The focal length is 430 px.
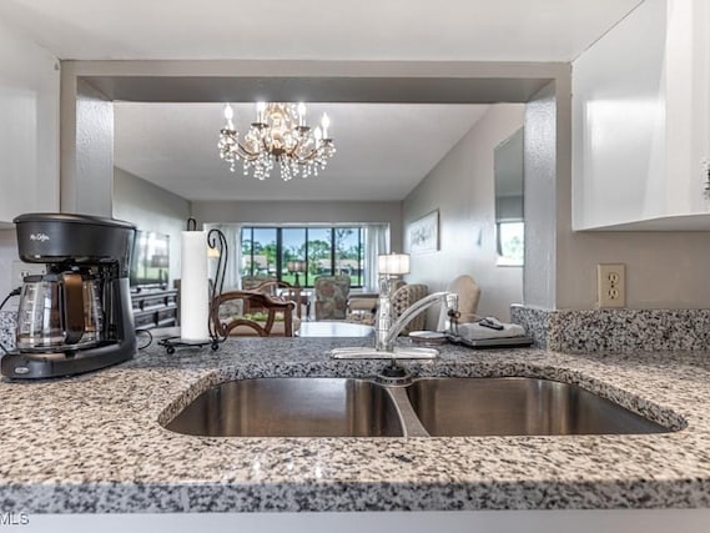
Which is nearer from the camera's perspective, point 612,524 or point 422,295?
point 612,524

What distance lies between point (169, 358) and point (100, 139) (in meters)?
0.77

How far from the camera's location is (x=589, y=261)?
1266 millimetres

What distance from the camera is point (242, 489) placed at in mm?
491

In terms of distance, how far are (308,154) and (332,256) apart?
198 inches

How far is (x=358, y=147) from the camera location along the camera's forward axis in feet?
13.9

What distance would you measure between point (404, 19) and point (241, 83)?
20.4 inches

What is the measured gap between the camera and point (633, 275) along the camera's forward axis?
4.12ft

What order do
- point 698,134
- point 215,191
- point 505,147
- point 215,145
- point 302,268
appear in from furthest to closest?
point 302,268 > point 215,191 > point 215,145 > point 505,147 > point 698,134

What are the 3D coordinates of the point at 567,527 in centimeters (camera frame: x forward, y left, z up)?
(60, -29, -36)

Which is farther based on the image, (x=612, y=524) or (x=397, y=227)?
(x=397, y=227)

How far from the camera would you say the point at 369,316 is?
4954 millimetres

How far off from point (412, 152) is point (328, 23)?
11.4 ft

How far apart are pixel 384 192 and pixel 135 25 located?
18.9ft

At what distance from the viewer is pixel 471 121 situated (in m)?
3.52

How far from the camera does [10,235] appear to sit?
1205 millimetres

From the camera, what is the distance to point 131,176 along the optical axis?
5202mm

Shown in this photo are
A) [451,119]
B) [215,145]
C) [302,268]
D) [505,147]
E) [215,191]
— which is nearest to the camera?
[505,147]

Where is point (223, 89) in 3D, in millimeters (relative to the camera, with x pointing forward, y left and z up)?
(1309, 404, 545)

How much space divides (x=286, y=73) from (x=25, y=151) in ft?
2.39

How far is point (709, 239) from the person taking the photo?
124cm

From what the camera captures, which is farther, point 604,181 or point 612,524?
point 604,181

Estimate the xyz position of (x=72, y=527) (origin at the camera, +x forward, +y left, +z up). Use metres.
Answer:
(0.58, 0.39, -0.36)
